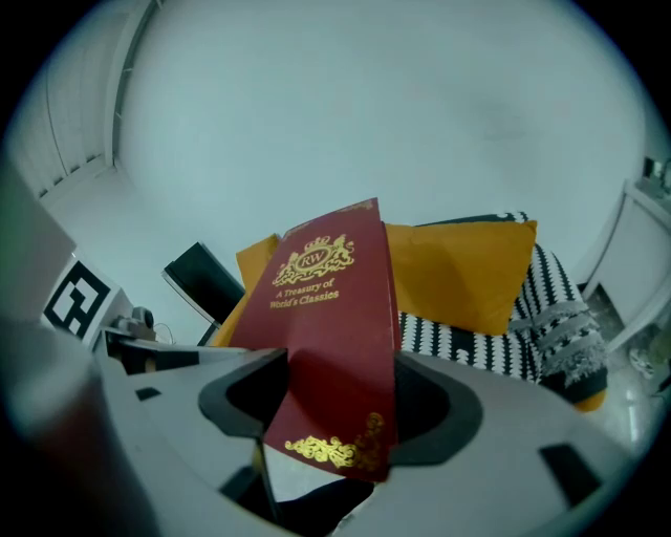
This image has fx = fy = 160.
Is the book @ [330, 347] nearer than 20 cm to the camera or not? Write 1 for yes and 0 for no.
1
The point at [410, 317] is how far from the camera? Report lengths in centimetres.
approx. 59.9 cm
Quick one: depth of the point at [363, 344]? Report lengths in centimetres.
approx. 10.4 cm
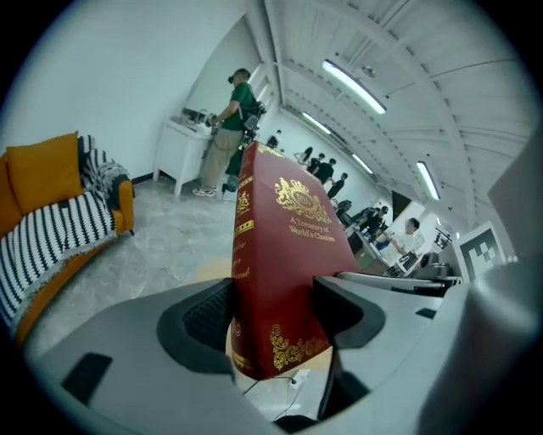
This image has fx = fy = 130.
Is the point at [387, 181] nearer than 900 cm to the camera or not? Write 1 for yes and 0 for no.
1
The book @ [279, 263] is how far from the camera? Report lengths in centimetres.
approx. 9.1 cm
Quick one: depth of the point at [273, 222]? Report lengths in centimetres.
approx. 10.3 cm
